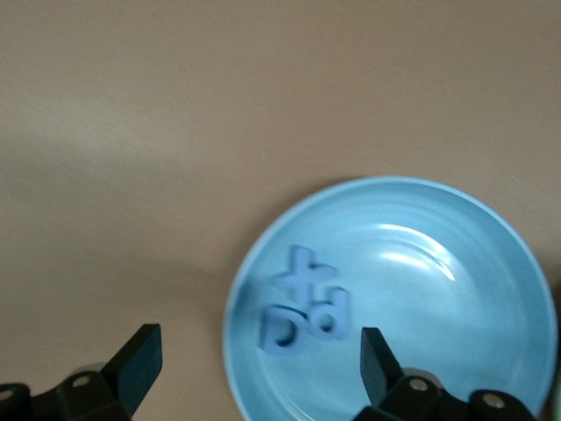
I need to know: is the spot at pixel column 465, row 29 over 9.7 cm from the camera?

yes

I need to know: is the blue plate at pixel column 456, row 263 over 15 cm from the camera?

yes

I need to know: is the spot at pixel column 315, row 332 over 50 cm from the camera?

no

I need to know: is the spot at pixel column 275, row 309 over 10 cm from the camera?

yes

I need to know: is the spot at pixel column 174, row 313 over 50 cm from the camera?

no

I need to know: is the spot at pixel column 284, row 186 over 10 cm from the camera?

yes

